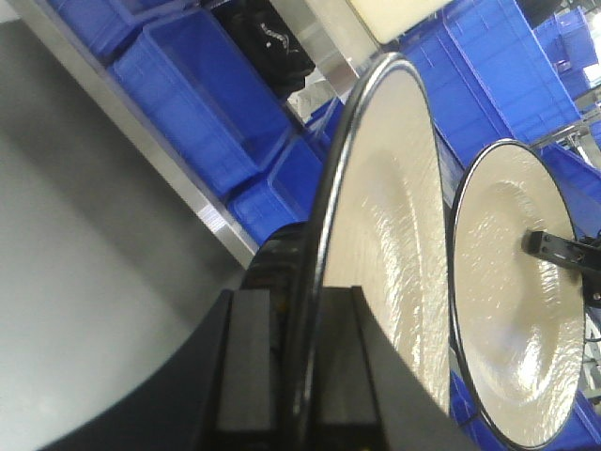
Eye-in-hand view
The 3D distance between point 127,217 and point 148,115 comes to 17 inches.
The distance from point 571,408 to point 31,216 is 47 inches.
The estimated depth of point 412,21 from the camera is 45 inches.
